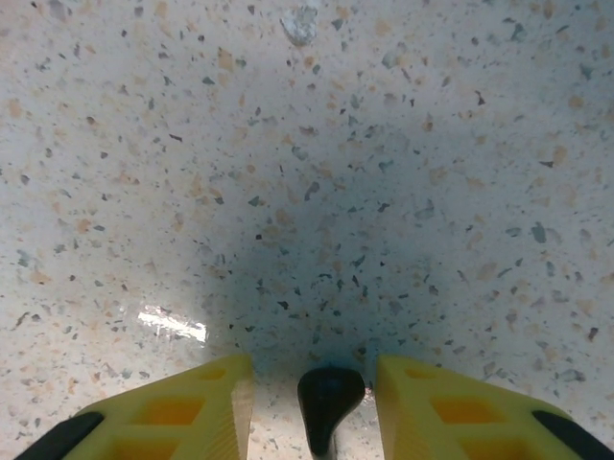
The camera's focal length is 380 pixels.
The direct distance between the glossy black earbud at pixel 329,399 and the spot at 441,114 works out to 2.8 inches.
The distance between the lens and the speckled counter at pixel 384,144 is 3.4 inches.
From where the picture was taken, the spot at 348,327 is about 3.7 inches away.
Measured from the camera, the glossy black earbud at pixel 329,399 is 3.5 inches away.
Going straight from the spot at 66,223 to the speckled counter at pixel 384,144 covers 3.2 inches.
The camera sees the spot at 455,405 at a depth of 2.8 inches.
